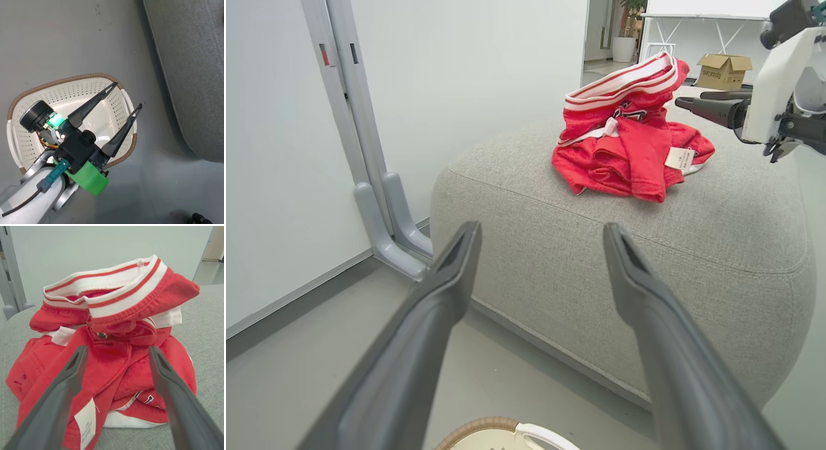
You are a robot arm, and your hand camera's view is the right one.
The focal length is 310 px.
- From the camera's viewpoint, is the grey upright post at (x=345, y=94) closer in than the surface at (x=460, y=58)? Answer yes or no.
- Yes
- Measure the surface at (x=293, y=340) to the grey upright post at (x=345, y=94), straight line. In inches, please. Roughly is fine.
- 19 inches
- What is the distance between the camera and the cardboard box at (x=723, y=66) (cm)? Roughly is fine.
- 265 centimetres
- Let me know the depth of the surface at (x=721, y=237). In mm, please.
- 321 millimetres
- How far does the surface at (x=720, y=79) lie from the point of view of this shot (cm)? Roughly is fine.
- 269 centimetres
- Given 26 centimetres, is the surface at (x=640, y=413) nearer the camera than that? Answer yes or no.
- No
